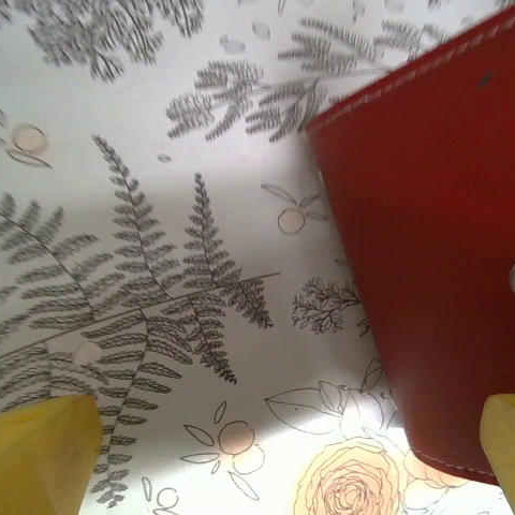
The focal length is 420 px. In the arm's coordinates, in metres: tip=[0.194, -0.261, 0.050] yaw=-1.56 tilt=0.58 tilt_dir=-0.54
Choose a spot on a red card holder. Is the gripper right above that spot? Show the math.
Red card holder: pixel (482, 160)
Where the gripper would land: (269, 376)
Offset right in the picture ~ 0.031 m
Offset up in the picture ~ 0.054 m
Picture right, in the arm's axes = (cos(yaw), sin(yaw)) = (cos(-1.56), sin(-1.56)) = (0.011, -1.000)
Picture up, in the arm's axes = (-sin(yaw), cos(yaw)) = (1.000, 0.011)
Move = offset right * picture right + offset up * picture up = 0.031 * (0.011, -1.000) + 0.054 * (1.000, 0.011) = (0.054, -0.030) m
New position = tip + move = (0.194, -0.261) + (0.054, -0.030) = (0.248, -0.291) m
Length of the move = sqrt(0.054**2 + (-0.030)**2) = 0.062 m
Lined up (within 0.02 m)? 0.062 >= 0.02, so no
